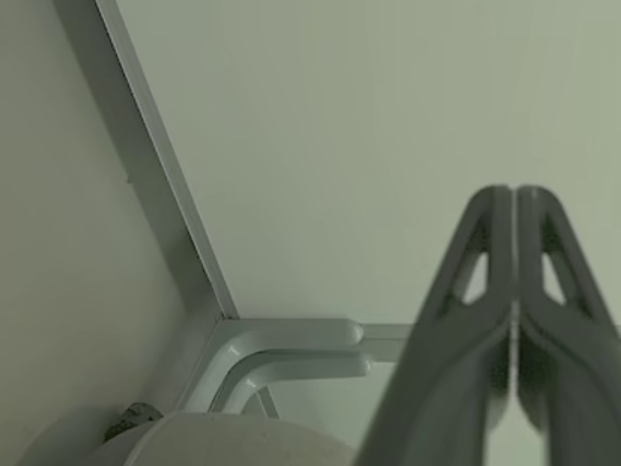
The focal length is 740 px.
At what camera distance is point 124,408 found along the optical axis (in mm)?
920

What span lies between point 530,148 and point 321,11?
0.803 feet

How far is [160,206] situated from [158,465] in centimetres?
29.7

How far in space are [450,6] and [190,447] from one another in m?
0.51

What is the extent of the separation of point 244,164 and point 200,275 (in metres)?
0.19

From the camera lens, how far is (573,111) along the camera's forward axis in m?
0.69

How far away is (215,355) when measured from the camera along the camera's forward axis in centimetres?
101.3

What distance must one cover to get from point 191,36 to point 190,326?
41.1 cm

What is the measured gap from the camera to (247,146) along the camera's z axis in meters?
0.82

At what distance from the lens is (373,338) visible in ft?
3.06

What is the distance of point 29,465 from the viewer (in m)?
0.78

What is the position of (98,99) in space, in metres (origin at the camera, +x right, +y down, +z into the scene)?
(-0.231, -0.151, 0.904)

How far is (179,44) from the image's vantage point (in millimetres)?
770

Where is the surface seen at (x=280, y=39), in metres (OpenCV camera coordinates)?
(-0.026, -0.188, 0.738)

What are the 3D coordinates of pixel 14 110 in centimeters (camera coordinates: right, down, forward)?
(-27.5, -11.8, 78.1)

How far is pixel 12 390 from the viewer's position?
76.2 cm

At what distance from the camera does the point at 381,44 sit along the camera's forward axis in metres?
0.71

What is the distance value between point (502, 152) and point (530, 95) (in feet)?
0.23
